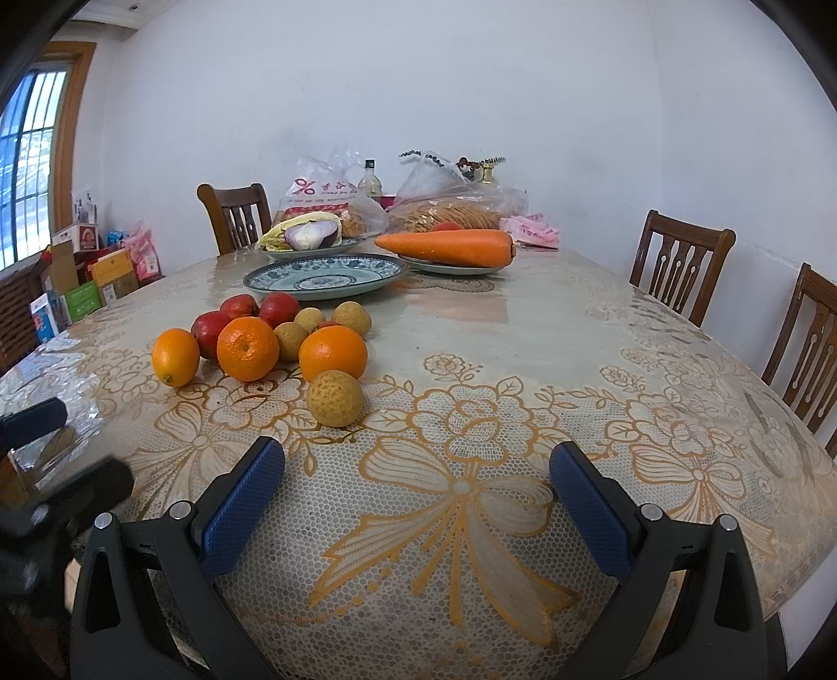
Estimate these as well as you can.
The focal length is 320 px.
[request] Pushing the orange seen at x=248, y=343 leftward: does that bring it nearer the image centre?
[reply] No
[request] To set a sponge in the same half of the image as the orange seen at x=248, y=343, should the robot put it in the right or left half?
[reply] Left
